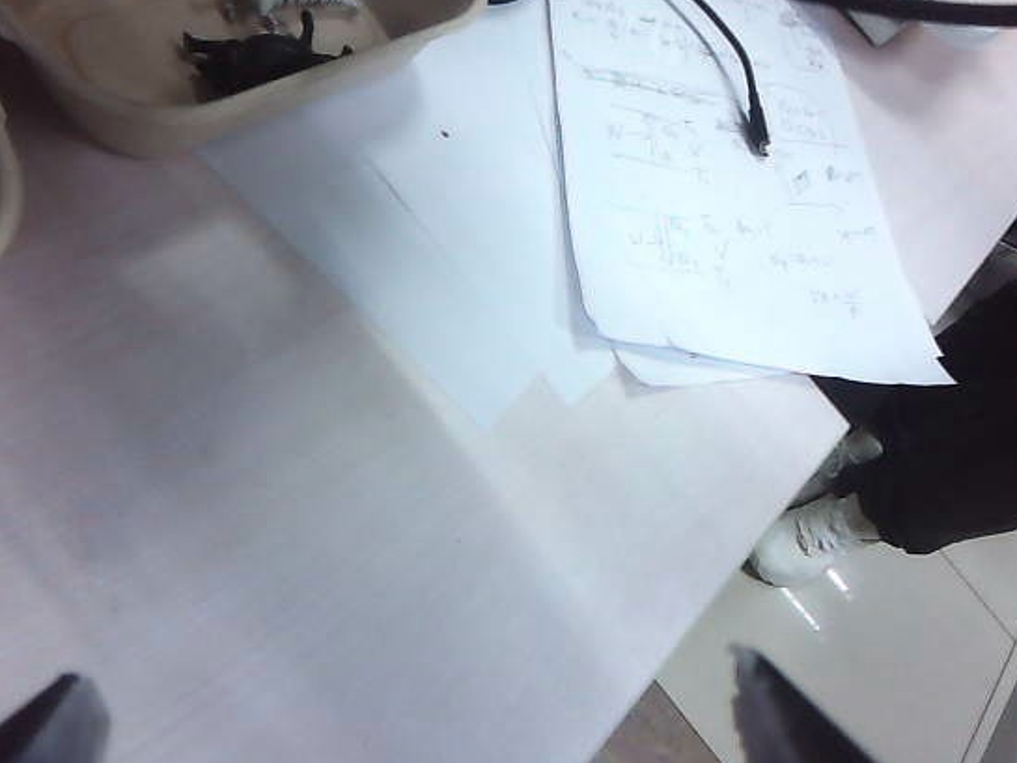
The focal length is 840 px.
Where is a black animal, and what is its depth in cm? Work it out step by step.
Location: (234, 68)
Opposite edges: (196, 66), (310, 44)
Span in pixels = √((310 − 196)² + (66 − 44)²) = 116 px
True span ≈ 4.4 cm
Depth = focal length × true span / span in pixels = 840 × 4.4 / 116 = 31.9 cm
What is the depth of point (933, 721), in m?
1.279
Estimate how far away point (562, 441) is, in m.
0.334
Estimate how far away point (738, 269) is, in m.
0.418
